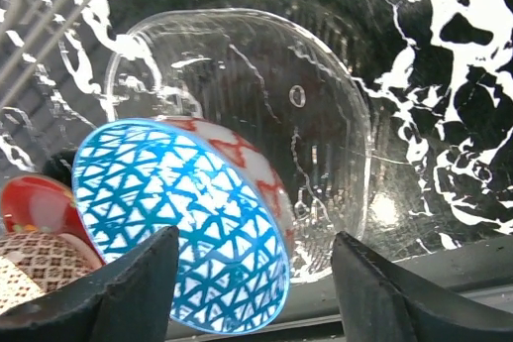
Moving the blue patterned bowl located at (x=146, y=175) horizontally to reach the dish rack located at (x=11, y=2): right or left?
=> left
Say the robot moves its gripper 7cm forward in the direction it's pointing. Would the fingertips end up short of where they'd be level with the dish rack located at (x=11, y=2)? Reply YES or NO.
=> YES
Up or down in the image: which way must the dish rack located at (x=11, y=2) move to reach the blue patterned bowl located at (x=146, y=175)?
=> down
